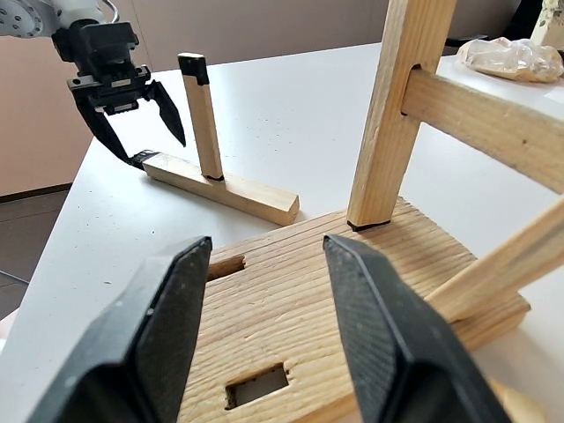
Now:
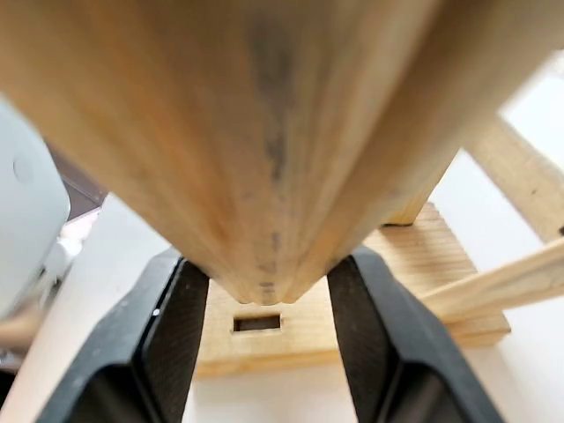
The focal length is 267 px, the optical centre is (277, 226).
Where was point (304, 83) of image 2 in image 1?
out of view
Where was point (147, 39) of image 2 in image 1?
out of view
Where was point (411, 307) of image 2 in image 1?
on the gripper
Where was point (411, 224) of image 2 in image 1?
[390, 221]
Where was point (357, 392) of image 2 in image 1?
on the gripper
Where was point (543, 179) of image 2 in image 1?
[530, 124]
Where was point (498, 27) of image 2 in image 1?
out of view
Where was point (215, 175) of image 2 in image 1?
out of view
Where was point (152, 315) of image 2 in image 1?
on the gripper
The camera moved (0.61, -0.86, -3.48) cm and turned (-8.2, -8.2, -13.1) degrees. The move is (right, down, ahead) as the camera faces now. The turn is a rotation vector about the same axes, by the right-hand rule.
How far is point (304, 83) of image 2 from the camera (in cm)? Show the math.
Same point in image 1: out of view, so can't triangulate
Estimated depth ≈ 3.2 cm
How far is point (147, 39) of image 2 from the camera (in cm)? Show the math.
Same point in image 1: out of view, so can't triangulate
Estimated depth ≈ 2.8 cm
